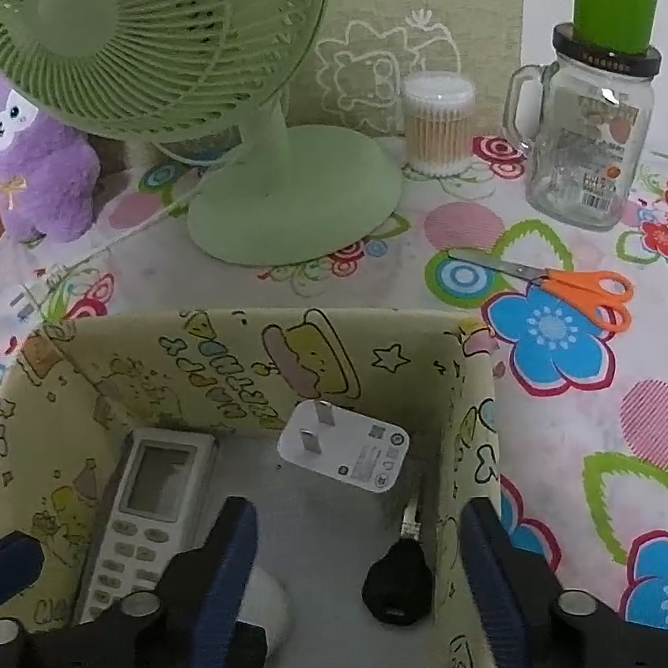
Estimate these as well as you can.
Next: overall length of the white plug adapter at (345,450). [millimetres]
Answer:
47 mm.
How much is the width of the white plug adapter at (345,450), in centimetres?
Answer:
2.7 cm.
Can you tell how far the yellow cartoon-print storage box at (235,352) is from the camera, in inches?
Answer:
7.4 in.
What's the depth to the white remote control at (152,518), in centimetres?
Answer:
20.9 cm.
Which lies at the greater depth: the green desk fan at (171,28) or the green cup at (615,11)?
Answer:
The green cup.
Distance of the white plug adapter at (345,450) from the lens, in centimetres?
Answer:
17.9 cm.
